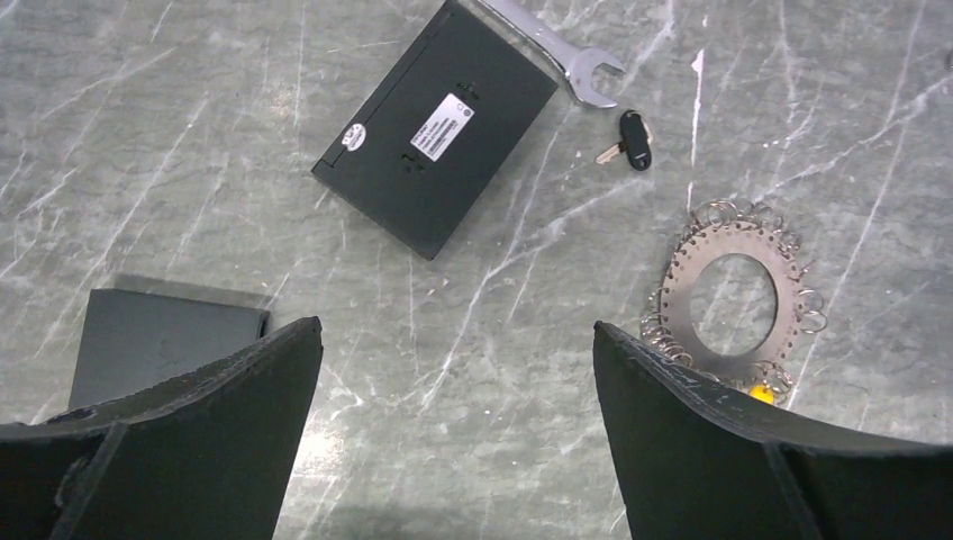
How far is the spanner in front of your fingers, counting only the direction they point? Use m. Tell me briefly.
0.283 meters in the pointing direction.
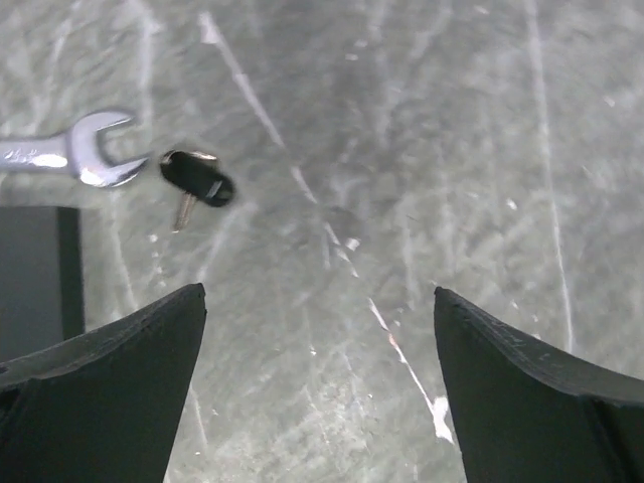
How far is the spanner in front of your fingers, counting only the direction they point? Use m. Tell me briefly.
0.129 meters in the pointing direction.
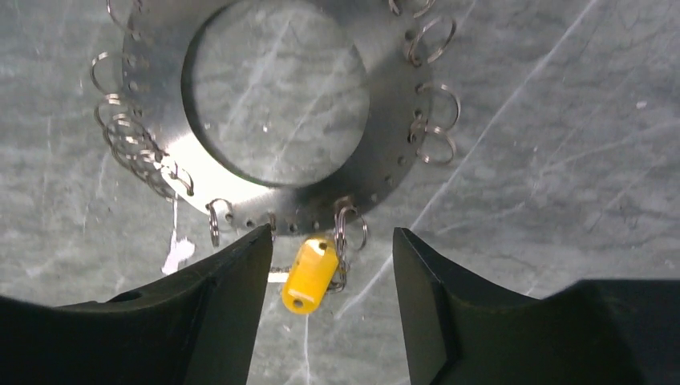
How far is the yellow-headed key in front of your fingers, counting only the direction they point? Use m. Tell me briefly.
0.007 meters in the pointing direction.
